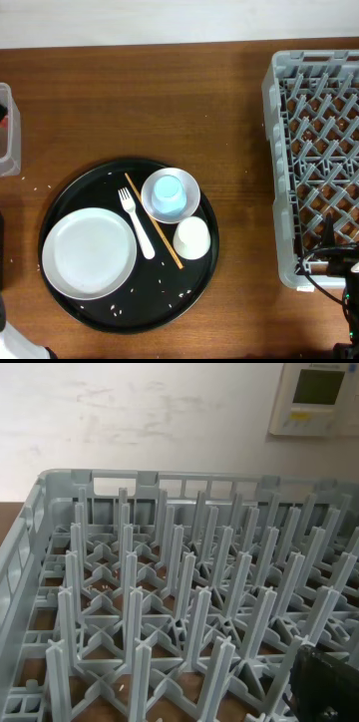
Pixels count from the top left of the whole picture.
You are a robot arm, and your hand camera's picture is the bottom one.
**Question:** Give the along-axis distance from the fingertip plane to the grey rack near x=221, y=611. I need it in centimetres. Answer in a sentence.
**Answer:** For the fingertips to be even with the grey rack near x=221, y=611, the arm must advance 21.2 centimetres.

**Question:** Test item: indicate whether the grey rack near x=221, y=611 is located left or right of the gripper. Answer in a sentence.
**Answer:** Relative to my fingers, the grey rack near x=221, y=611 is on my right.

